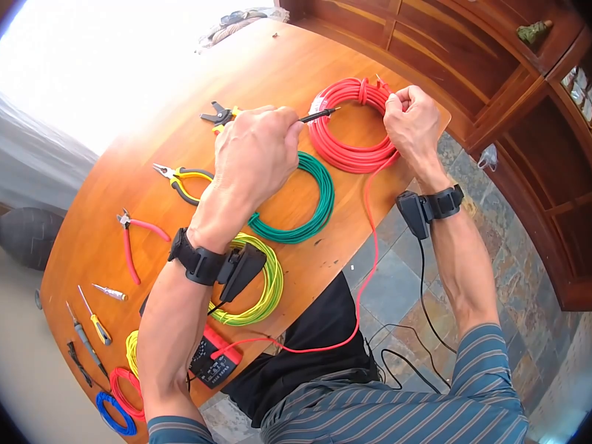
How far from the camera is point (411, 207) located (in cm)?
27.8

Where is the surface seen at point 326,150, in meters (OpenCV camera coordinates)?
(0.047, -0.110, 0.335)

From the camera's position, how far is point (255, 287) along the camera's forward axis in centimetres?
32.1

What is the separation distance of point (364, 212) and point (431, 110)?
184 millimetres

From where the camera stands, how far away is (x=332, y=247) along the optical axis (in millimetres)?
332

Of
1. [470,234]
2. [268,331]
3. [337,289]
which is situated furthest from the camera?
[337,289]

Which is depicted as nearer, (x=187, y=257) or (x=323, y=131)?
(x=187, y=257)

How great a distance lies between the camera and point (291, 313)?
31.3 cm

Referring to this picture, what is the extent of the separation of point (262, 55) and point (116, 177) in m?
0.435

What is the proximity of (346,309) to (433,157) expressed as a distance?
1.398 feet

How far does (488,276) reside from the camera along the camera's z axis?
8.68 inches

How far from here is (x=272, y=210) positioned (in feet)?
1.141

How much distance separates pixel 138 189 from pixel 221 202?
0.306 metres

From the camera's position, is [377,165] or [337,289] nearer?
[377,165]

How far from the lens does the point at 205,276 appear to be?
0.200 m

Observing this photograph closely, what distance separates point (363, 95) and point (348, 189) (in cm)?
17.4

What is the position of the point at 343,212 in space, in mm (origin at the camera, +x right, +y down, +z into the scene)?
(71, -14, 336)

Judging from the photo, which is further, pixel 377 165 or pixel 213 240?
pixel 377 165

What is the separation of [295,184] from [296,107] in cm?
15.1

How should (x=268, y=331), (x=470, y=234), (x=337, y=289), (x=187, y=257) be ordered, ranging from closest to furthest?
(x=187, y=257) → (x=470, y=234) → (x=268, y=331) → (x=337, y=289)

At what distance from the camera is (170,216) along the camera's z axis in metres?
0.359

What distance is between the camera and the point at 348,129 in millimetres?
364

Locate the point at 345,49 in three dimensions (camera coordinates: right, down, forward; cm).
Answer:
(11.6, -40.7, 41.2)
